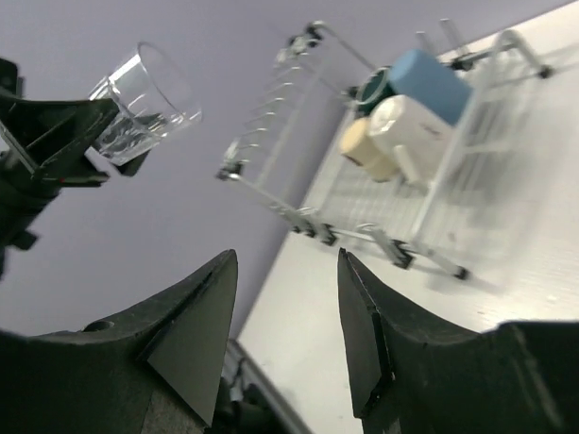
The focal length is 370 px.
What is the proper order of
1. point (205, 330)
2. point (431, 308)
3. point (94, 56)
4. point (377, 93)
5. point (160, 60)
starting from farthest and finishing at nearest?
1. point (94, 56)
2. point (377, 93)
3. point (431, 308)
4. point (160, 60)
5. point (205, 330)

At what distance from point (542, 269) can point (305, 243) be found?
49.6cm

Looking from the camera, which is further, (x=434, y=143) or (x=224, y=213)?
(x=224, y=213)

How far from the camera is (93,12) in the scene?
0.735 meters

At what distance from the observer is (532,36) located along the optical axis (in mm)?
532

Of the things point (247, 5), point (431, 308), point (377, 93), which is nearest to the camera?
point (431, 308)

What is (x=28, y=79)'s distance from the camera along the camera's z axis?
699 mm

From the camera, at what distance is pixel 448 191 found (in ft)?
1.747

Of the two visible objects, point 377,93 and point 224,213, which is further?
point 224,213

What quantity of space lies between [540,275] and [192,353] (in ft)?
1.307

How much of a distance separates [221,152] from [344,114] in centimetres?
35.5

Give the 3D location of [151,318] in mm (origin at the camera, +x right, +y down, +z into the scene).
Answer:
(-30, 22, 80)

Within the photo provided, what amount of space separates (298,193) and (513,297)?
0.618m

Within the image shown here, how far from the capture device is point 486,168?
0.493 metres

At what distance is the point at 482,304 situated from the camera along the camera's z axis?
410 millimetres

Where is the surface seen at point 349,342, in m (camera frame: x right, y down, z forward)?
(0.018, 0.038, 0.110)

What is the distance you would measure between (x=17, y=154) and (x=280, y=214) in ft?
1.467

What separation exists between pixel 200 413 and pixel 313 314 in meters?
0.588

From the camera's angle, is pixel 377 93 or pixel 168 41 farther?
pixel 168 41

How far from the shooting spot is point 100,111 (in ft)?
1.009

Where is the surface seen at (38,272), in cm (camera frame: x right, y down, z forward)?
(-48.3, 10.6, 72.0)

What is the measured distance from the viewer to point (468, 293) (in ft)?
1.411

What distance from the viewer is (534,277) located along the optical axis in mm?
375
